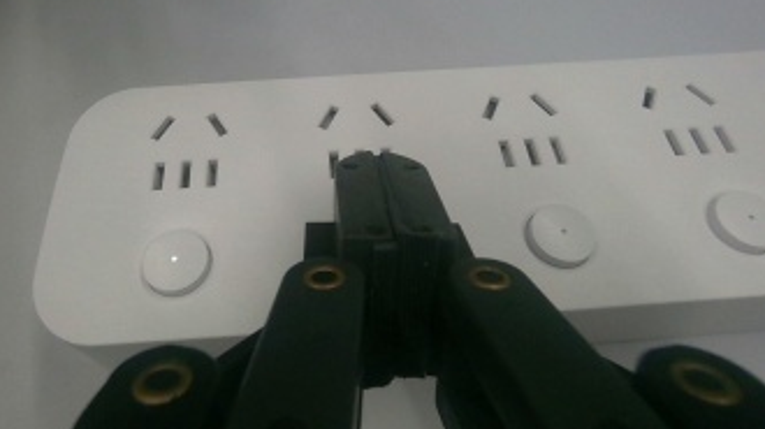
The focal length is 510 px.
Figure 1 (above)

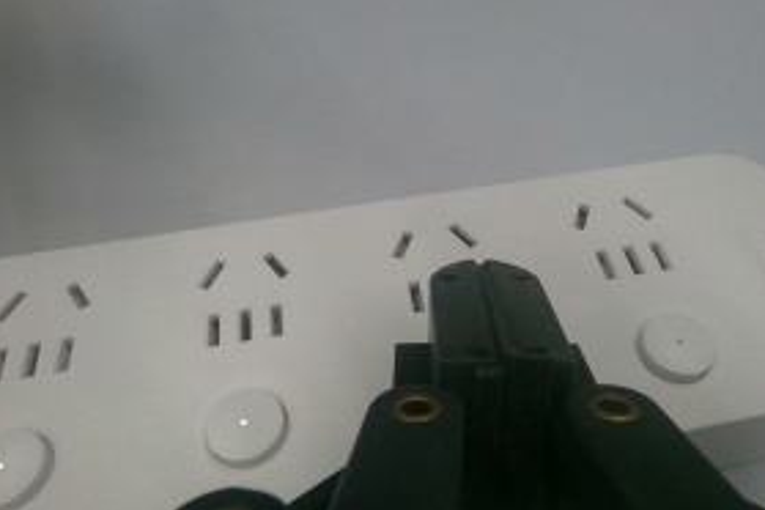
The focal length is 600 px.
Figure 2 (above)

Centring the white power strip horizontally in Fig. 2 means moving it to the right.
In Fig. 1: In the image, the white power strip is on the right.
